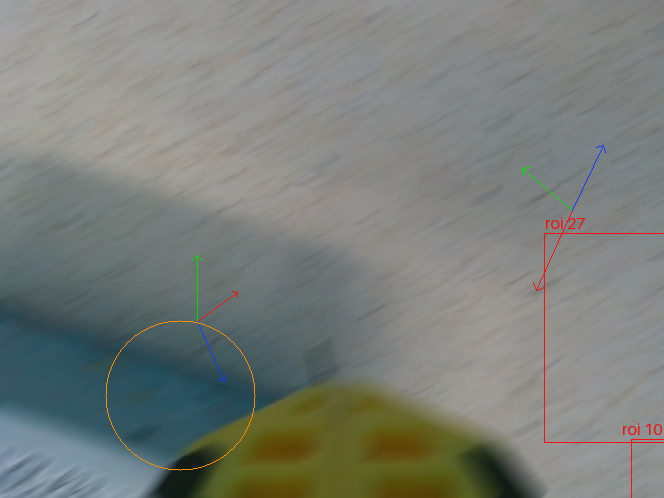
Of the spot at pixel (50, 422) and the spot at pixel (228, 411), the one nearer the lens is the spot at pixel (50, 422).
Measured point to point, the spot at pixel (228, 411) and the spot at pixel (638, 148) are 20.4 centimeters apart.
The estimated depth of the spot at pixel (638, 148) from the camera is 18.0 centimeters.
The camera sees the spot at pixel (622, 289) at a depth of 17.8 centimeters.
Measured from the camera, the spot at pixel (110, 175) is 17.0 centimeters away.
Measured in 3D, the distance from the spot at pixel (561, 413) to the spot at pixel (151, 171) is 20.5 centimeters.
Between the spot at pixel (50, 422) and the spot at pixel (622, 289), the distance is 21.3 centimeters.
